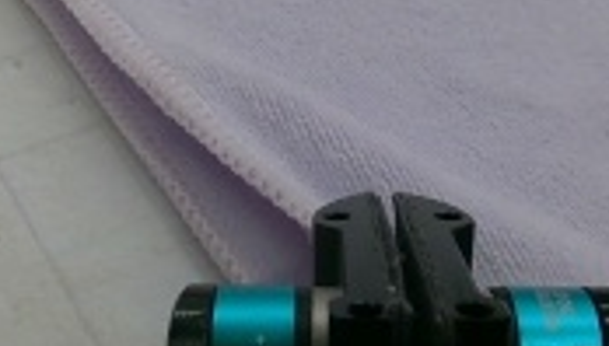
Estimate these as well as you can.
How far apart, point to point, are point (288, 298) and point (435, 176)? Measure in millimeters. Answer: around 73 mm
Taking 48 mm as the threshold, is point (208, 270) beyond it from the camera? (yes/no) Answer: yes
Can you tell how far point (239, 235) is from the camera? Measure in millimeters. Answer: around 119 mm
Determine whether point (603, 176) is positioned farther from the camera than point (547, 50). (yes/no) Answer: no
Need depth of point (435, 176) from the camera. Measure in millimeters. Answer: around 149 mm
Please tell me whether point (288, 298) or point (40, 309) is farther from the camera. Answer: point (40, 309)
